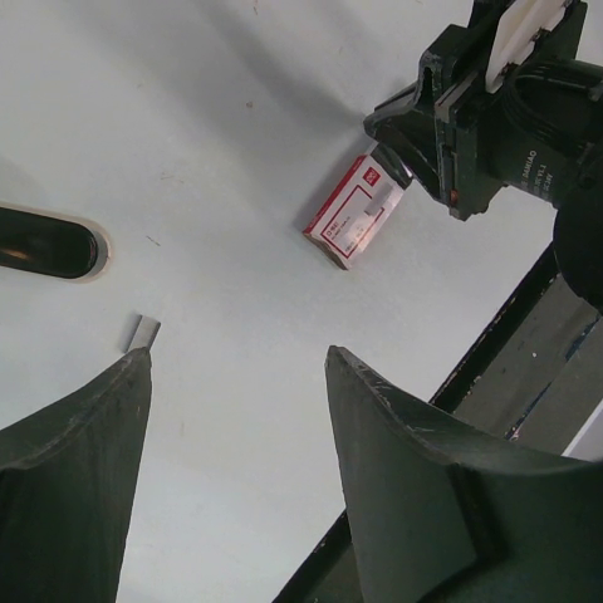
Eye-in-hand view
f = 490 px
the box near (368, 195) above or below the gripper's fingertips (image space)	Above
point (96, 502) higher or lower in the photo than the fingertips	Lower
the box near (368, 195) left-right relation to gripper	Right
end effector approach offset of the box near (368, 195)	0.178 m
